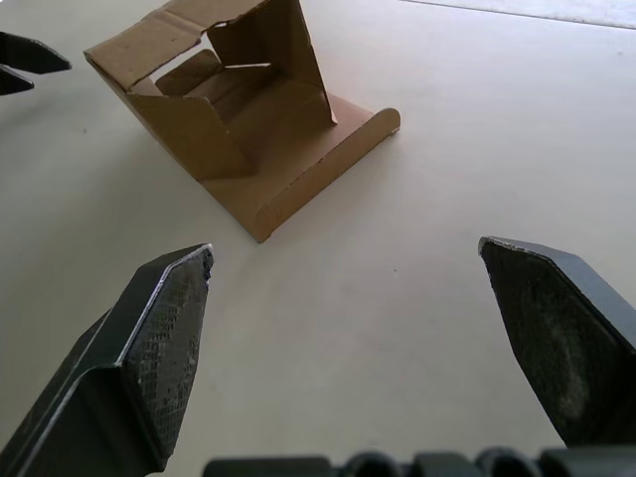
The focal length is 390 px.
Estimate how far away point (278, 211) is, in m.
0.196
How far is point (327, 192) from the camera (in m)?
0.204
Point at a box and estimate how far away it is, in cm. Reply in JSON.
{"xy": [238, 109], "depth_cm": 26.5}
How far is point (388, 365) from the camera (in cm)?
14.1
